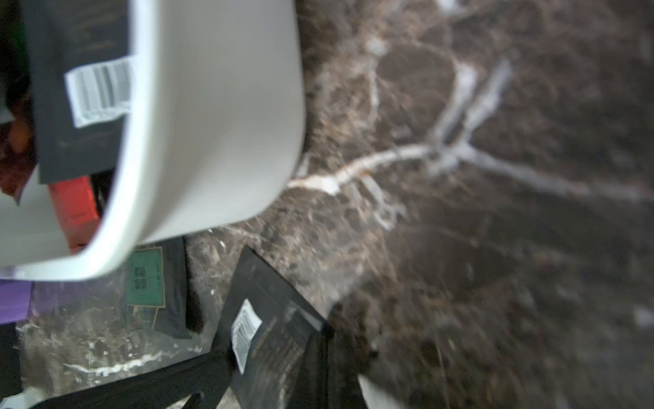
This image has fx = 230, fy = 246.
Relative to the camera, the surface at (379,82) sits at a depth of 8.2 cm.
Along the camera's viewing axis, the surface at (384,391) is 8.8 cm out.
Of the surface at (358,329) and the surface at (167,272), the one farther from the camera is the surface at (167,272).
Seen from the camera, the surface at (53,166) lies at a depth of 7.7 cm.
